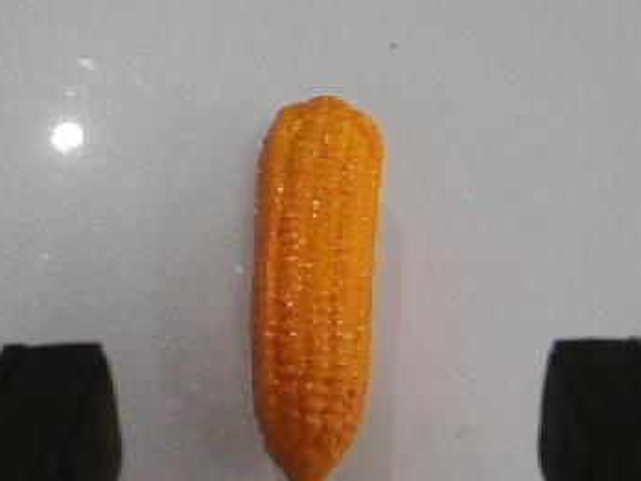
(1) Please tell me the depth of the point at (634, 146) as seen from the camera.
[A] 73.2 cm [B] 37.8 cm
Solution: [B]
(2) Please tell me the depth of the point at (157, 305) as seen from the camera.
[A] 59.6 cm [B] 33.5 cm
Solution: [B]
(3) Please tell me the depth of the point at (588, 247) as seen from the camera.
[A] 57.4 cm [B] 22.1 cm [C] 35.6 cm [D] 13.7 cm
Solution: [C]
